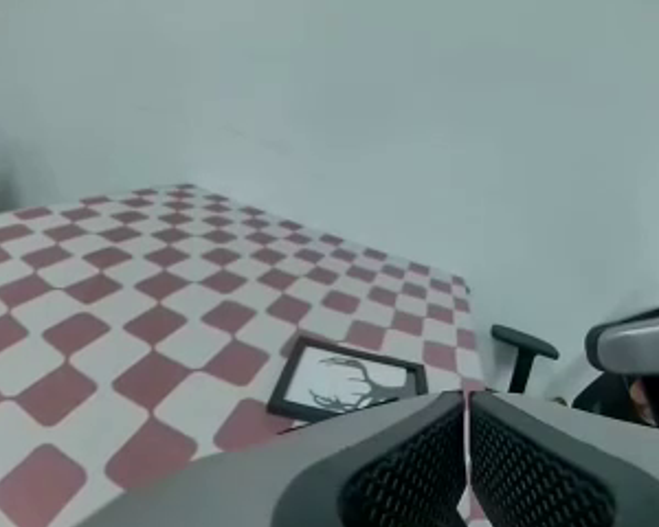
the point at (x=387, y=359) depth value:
0.52 metres
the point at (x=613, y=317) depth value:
0.84 metres
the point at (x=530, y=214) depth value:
0.85 metres
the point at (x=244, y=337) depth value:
0.53 metres
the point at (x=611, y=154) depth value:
0.71 metres
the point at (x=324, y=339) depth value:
0.56 metres
